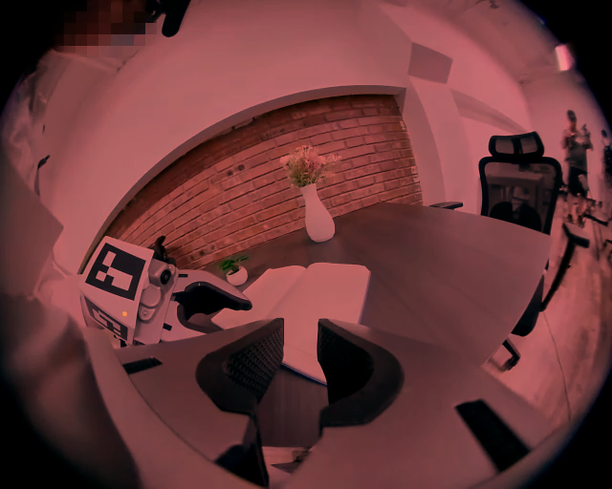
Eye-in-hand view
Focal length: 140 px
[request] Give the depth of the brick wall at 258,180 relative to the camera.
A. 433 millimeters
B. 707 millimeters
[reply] B
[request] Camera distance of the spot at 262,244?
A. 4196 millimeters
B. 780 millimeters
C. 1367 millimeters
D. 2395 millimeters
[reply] B
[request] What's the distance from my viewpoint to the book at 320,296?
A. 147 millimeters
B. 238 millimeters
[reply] B
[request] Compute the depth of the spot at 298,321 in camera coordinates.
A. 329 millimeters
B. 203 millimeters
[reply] B
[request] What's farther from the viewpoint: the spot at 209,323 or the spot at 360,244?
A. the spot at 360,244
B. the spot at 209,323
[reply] A
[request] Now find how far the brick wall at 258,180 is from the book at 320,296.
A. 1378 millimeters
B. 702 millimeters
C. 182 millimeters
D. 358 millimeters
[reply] B
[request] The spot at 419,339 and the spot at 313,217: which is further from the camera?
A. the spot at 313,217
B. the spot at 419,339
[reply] A
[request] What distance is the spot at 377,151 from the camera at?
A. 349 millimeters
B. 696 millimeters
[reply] B
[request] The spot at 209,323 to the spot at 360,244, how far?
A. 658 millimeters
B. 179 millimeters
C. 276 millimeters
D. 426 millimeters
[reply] D
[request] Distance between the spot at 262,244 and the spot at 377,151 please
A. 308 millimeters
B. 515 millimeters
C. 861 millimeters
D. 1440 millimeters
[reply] C
